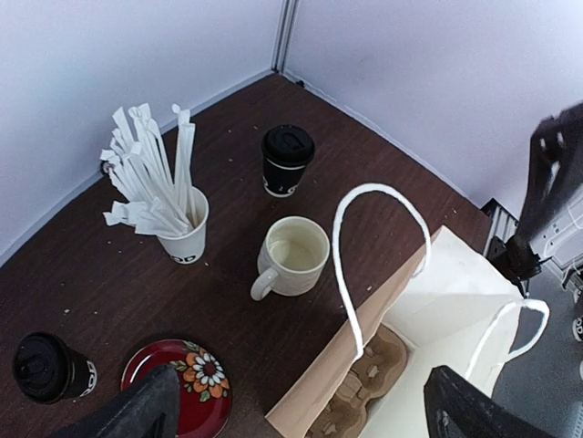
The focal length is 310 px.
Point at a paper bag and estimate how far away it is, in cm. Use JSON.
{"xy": [442, 310], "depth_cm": 34.1}
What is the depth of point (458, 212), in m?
0.646
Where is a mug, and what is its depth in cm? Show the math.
Position in the image: (294, 253)
Endpoints: (280, 294), (306, 218)
Apparent size = sqrt((306 - 280)^2 + (294 - 218)^2) = 80 px
Physical size: about 12.1 cm
Distance from the camera = focal length * physical size / apparent size = 310 * 12.1 / 80 = 46.9 cm
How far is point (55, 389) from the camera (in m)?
0.235
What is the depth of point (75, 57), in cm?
34.1
